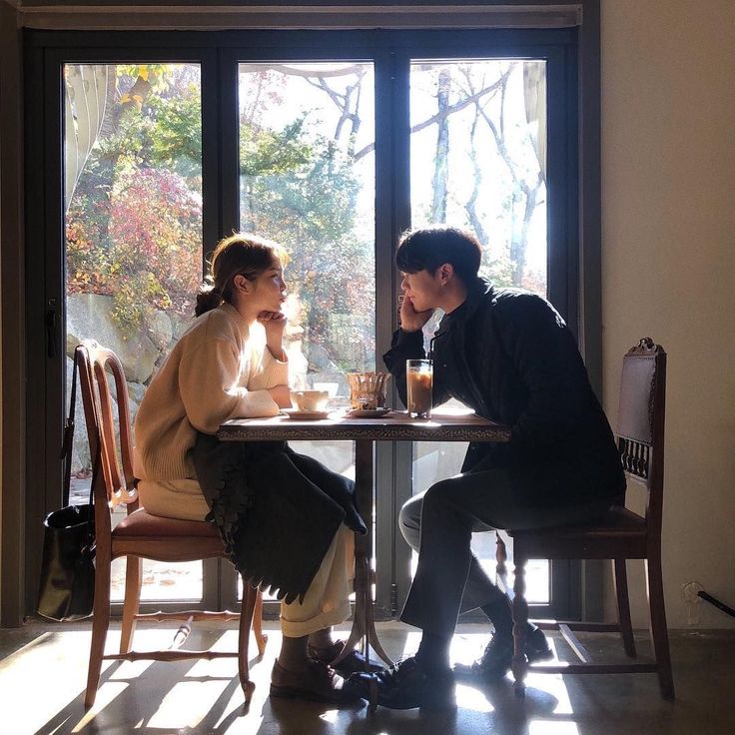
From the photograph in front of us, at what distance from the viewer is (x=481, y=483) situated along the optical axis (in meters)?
2.01

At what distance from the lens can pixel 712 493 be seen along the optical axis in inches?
105

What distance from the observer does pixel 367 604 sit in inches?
81.7

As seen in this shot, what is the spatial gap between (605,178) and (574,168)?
4.9 inches

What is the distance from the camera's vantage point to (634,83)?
267 centimetres

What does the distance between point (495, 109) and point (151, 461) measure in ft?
5.83

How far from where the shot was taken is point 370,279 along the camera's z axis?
2.80 m

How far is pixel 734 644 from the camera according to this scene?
8.30 feet

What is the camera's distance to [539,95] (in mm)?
2783

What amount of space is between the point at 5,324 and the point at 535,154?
6.67ft

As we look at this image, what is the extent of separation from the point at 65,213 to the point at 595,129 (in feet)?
6.44

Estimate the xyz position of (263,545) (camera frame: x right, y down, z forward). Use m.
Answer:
(-0.27, 0.46, 1.95)

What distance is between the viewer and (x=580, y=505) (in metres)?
2.01

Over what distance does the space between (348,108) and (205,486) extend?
5.13ft

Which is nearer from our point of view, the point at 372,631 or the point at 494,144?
the point at 372,631

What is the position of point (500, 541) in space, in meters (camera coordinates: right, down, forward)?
(0.43, 0.57, 2.43)

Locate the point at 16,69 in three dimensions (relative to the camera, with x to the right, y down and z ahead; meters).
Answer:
(-1.27, -1.08, 2.71)

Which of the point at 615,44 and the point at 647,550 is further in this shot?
the point at 615,44

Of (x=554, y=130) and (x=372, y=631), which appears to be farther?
(x=554, y=130)

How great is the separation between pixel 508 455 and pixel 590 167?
3.97ft

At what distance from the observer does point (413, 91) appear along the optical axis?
9.13 feet
